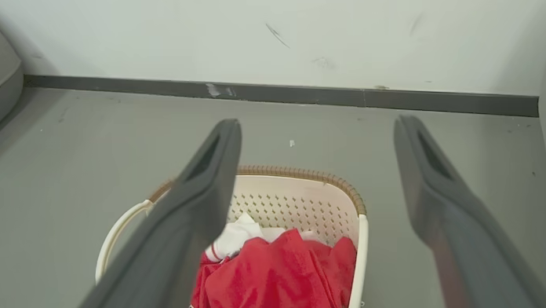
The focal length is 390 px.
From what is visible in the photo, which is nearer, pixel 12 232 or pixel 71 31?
pixel 12 232

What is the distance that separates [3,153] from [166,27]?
1.734ft

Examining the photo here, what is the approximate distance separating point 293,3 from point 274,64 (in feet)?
0.49

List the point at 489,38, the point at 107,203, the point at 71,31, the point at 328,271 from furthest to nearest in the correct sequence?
the point at 71,31
the point at 107,203
the point at 489,38
the point at 328,271

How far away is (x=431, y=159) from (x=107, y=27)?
0.91 m

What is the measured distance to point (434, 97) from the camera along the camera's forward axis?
2.198 feet

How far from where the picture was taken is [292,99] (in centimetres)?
80.8

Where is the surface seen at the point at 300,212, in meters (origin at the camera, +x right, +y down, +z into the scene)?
(0.039, 0.079, 0.538)

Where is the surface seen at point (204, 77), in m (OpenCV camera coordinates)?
(-0.150, -0.170, 0.862)

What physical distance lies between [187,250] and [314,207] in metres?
0.45

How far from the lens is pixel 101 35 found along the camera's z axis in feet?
2.89

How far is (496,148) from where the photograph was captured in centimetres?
61.7

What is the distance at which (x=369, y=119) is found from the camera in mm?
735

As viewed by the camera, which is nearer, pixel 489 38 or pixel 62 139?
pixel 489 38

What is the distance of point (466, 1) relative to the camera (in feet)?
1.70

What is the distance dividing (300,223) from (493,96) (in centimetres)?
39.1

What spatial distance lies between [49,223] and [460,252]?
0.84 metres

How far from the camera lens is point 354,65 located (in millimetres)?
685

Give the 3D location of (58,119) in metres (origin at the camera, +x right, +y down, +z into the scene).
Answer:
(-0.543, -0.090, 1.010)

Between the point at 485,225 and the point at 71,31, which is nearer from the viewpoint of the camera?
the point at 485,225

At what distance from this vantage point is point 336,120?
0.76 metres

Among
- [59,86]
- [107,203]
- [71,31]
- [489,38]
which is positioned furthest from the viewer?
[59,86]

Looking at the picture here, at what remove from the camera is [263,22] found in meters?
0.69
